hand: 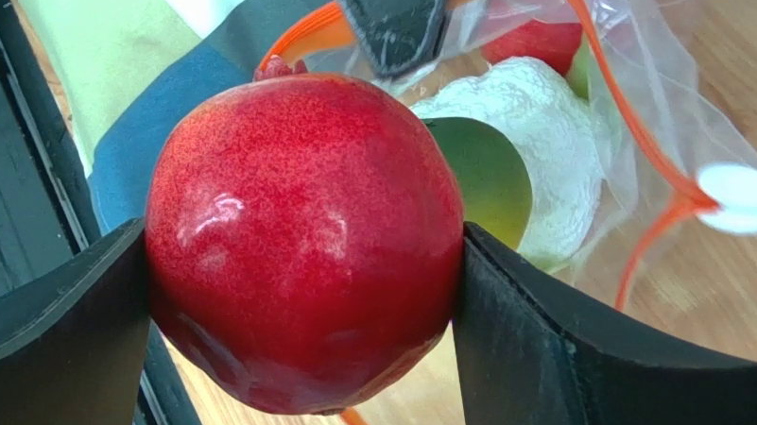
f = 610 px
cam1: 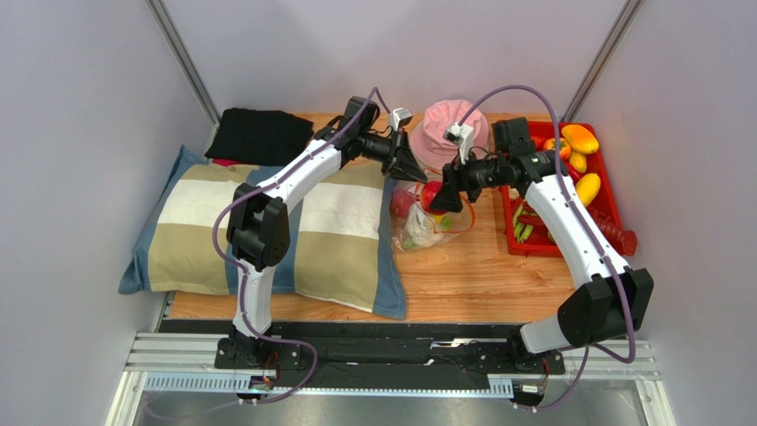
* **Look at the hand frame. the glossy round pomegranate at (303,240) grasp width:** 6.4cm
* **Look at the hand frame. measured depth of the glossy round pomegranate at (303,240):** 10.9cm
